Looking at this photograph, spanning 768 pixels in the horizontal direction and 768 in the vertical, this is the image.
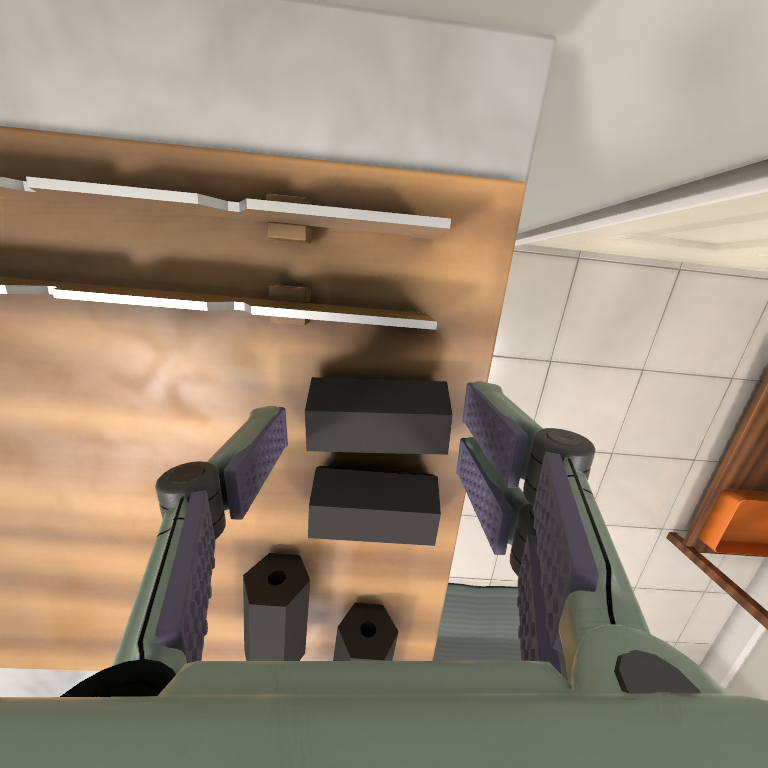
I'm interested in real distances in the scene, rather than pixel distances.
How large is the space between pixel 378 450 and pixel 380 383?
0.030 meters

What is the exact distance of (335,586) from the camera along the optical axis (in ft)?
0.687

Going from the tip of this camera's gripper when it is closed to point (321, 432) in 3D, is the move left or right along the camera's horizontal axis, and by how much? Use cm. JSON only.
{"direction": "left", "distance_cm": 2.3}

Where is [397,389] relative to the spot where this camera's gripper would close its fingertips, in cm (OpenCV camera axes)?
(1.0, -2.1, 1.6)

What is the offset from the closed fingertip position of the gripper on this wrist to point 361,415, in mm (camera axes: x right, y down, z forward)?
(-6, -10, 7)

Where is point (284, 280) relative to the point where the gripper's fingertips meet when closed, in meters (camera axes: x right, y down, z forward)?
(-0.042, -0.071, 0.020)

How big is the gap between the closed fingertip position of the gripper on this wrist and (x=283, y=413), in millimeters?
41

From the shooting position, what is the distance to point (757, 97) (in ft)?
0.616

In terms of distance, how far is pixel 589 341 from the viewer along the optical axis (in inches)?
38.99

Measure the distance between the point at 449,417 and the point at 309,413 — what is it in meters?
0.059

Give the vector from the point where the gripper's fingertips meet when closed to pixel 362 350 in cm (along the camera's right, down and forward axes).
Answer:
(-0.7, -4.0, 3.2)

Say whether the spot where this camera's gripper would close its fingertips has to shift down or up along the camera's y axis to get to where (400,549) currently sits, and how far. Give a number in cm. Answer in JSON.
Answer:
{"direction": "down", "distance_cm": 8.0}

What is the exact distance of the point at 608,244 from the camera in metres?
0.751

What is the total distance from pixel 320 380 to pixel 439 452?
62 millimetres

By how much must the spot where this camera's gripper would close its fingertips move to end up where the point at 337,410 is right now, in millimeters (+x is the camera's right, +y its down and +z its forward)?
(-16, -13, 7)

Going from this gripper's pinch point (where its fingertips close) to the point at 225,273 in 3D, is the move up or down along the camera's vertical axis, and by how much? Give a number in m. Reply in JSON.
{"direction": "up", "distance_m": 0.074}

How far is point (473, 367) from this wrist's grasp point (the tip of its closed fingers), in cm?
6.9

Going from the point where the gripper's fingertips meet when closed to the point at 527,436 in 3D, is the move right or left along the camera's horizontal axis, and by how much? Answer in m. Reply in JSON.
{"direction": "right", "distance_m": 0.044}

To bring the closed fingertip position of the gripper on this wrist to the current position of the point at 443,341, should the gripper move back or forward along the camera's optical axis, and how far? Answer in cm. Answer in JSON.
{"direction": "forward", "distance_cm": 3.1}

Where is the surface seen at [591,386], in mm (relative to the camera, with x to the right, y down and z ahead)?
(669, 8, 1038)
